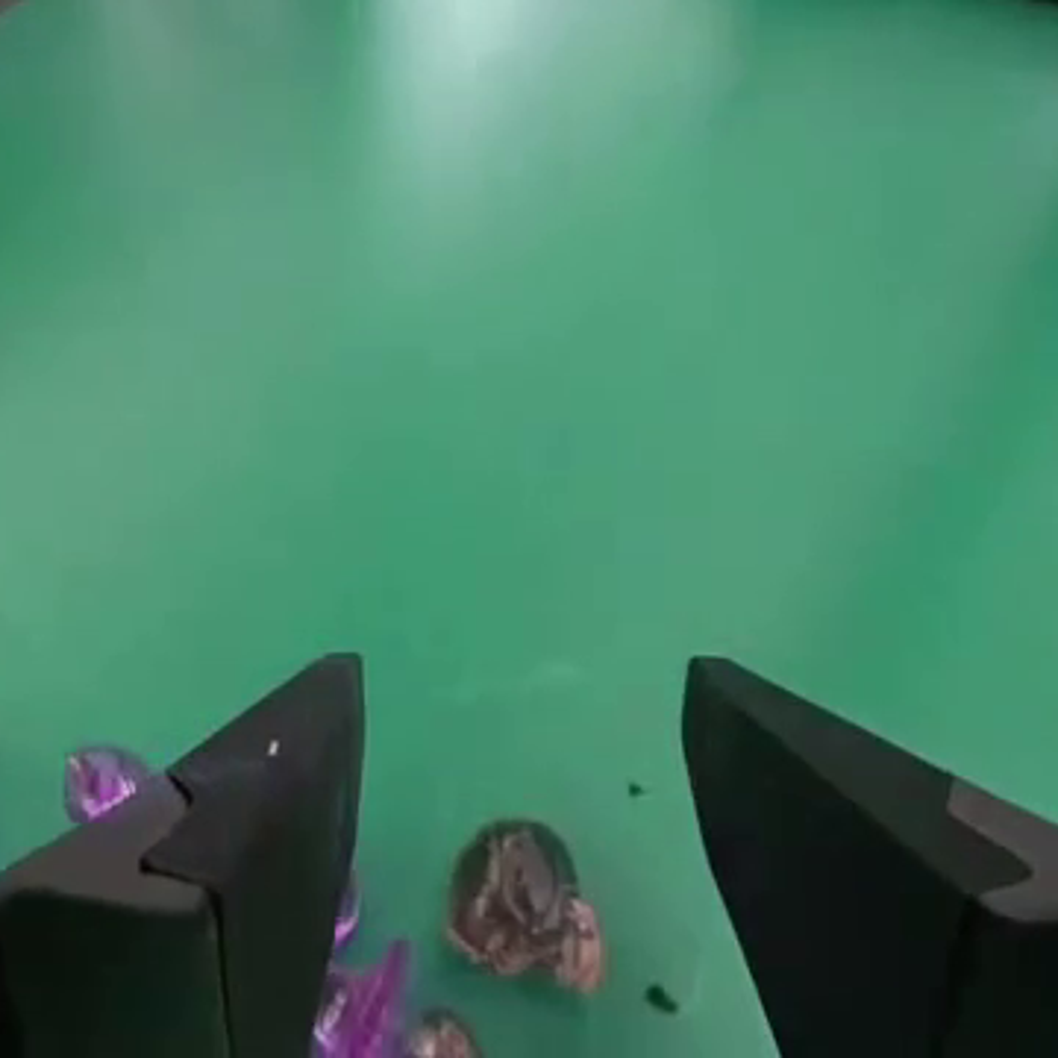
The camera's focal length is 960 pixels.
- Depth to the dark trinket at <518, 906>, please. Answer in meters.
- ~0.140 meters.
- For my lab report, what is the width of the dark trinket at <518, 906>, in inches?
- ~0.9 inches.
